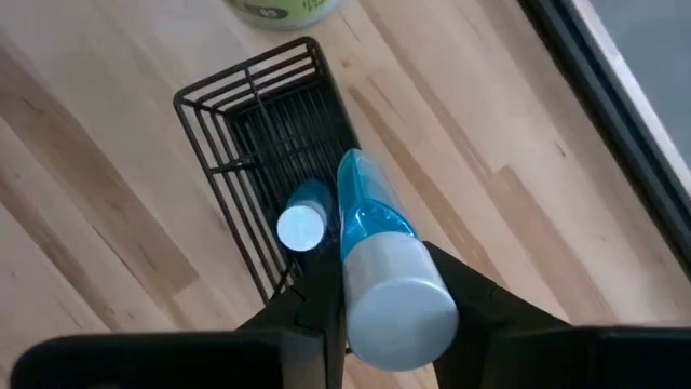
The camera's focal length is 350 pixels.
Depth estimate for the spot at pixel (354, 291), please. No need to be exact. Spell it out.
Seven centimetres.
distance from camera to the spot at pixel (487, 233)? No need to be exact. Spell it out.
Twenty-seven centimetres.
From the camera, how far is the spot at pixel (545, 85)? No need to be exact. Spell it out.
Twenty-five centimetres.
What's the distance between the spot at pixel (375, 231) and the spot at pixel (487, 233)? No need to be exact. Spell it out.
Twenty-one centimetres.
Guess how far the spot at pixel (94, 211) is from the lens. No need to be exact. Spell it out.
Twenty-six centimetres.
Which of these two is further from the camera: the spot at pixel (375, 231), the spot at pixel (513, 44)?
The spot at pixel (513, 44).
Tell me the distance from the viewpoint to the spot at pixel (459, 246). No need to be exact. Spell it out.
Twenty-seven centimetres.
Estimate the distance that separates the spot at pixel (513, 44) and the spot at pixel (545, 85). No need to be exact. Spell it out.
Four centimetres.
